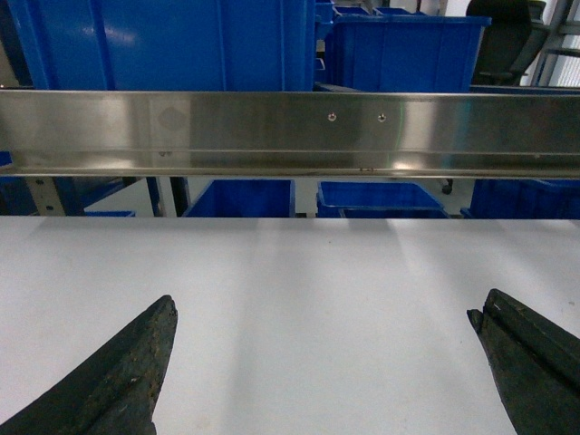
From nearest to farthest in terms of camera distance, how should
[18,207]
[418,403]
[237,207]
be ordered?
[418,403] → [18,207] → [237,207]

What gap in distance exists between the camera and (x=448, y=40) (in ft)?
2.735

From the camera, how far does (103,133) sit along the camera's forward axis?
0.412 meters

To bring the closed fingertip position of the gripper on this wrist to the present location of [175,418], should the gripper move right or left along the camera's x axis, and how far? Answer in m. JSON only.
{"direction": "left", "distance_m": 0.102}

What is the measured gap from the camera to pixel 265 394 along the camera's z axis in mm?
294

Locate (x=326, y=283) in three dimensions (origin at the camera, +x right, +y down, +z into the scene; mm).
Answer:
(31, 65, 412)

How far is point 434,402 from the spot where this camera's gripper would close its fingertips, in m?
0.245

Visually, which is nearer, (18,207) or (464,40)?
(18,207)

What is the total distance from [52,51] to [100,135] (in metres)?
0.099

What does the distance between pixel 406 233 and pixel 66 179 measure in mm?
583

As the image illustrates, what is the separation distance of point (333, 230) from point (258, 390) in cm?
25.6

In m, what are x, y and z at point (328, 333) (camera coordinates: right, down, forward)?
(0.028, 0.103, 0.351)

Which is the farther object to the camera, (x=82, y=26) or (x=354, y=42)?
(x=354, y=42)

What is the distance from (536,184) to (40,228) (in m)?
0.914

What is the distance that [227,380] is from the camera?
0.304 metres

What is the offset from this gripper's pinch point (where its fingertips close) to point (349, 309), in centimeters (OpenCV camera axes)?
(4.3, 6.4, 27.8)

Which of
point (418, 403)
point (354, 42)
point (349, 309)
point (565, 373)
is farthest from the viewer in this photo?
point (354, 42)

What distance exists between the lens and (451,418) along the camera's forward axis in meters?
0.279

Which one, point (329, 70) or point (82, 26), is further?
point (329, 70)

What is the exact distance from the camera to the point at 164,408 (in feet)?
0.924

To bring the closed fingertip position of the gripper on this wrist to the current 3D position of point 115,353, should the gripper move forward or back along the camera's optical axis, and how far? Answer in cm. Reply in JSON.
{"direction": "back", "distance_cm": 2.5}

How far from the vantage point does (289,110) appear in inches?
15.77

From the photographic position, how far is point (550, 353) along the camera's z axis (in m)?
0.077

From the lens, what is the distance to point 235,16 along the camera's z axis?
378 millimetres

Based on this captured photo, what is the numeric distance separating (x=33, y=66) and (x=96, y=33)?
0.288 feet

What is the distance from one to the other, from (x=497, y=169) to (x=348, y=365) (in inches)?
12.25

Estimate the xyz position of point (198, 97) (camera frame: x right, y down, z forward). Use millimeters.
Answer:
(-109, -138, 394)
